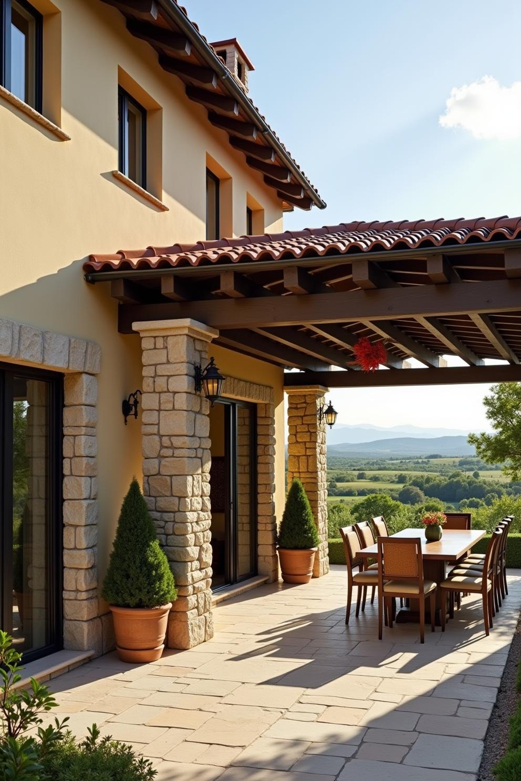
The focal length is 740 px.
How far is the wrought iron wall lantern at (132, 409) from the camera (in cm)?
727.3
